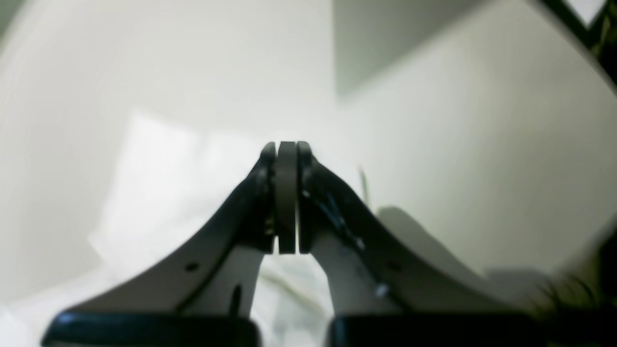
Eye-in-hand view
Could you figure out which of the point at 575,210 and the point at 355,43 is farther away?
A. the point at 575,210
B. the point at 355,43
B.
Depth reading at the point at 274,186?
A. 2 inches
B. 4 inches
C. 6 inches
B.
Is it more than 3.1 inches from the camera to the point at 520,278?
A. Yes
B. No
A.
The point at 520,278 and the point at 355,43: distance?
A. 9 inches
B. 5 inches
A.
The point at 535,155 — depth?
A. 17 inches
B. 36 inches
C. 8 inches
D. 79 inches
C.
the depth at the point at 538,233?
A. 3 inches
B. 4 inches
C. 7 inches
C.
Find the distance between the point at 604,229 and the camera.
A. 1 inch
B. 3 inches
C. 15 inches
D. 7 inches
D.
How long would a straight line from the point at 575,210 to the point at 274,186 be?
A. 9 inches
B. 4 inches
A.
